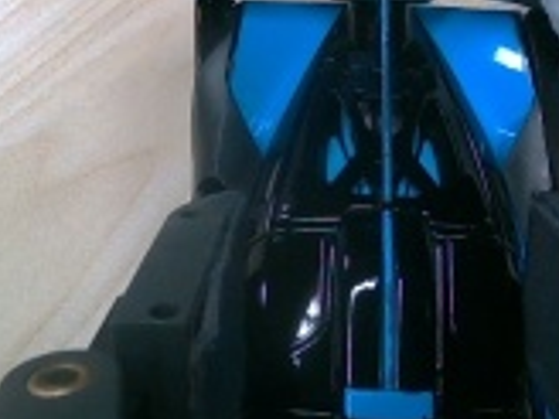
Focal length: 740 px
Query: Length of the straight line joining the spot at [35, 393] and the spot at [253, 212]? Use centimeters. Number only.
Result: 5.3
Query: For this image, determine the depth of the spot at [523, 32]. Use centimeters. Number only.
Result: 13.3
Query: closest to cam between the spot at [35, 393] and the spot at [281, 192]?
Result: spot at [35, 393]
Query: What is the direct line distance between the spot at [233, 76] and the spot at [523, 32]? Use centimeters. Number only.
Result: 5.3
